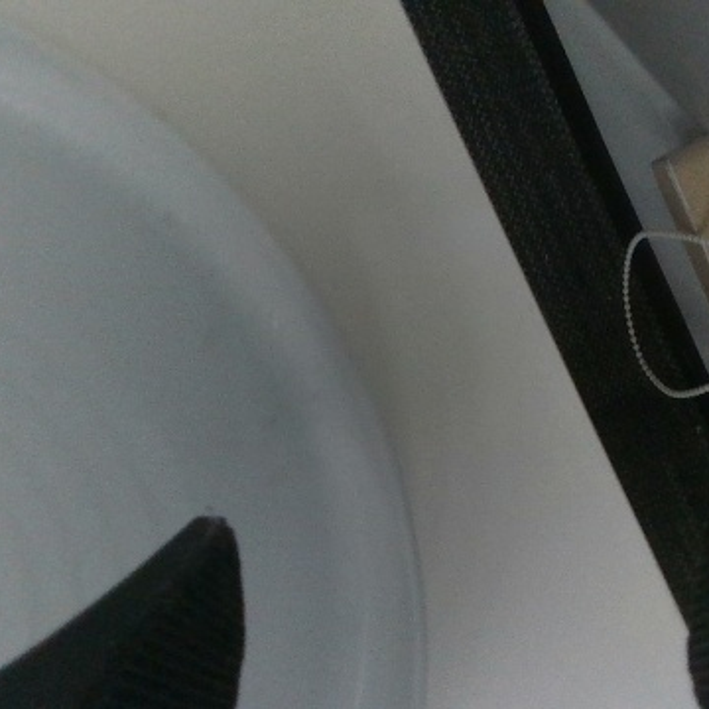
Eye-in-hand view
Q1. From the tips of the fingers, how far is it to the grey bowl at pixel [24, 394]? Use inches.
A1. roughly 3.6 in

